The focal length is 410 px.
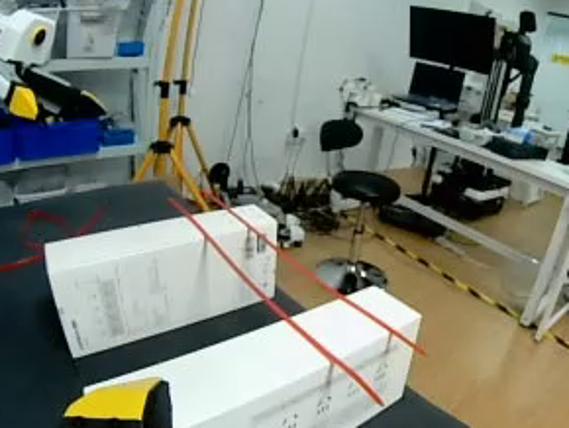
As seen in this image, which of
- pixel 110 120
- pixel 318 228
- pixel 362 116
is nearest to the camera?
pixel 110 120

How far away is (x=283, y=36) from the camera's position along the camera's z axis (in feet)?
9.014

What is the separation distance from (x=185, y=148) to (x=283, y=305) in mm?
2281

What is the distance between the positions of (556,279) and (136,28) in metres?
2.552

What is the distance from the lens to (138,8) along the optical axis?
6.751 feet

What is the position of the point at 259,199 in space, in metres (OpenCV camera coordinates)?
(-0.159, -0.093, 2.656)

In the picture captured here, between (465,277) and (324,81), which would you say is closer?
(465,277)

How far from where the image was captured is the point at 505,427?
1156mm

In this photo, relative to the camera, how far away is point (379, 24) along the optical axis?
315.6 centimetres

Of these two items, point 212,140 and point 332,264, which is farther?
point 212,140

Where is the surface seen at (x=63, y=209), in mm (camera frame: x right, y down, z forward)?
(-441, -8, 732)

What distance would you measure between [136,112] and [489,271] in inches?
89.78

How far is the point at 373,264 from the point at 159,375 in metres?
2.062

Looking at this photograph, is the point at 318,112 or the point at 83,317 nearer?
the point at 83,317

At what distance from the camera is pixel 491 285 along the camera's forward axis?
6.732ft

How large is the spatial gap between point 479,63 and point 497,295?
52.70 inches

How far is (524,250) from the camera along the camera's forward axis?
2542 mm

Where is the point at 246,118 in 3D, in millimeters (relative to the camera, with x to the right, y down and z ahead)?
(-286, -653, 2848)

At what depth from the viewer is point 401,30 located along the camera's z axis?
3.304 metres

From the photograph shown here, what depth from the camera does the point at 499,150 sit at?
5.525ft

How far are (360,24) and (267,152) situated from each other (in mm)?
1263

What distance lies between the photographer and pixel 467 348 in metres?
1.574

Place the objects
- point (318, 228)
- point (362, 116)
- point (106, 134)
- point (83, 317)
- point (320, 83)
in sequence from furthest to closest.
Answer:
point (320, 83) > point (318, 228) > point (362, 116) > point (106, 134) > point (83, 317)
